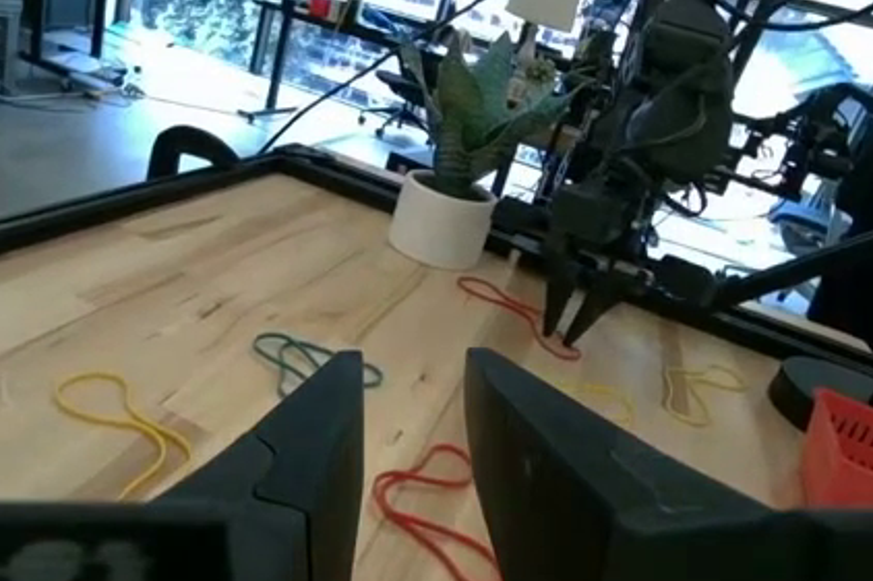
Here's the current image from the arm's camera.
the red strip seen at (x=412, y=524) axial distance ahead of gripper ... 18 cm
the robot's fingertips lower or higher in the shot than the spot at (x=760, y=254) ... lower
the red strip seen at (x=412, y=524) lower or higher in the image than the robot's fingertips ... lower
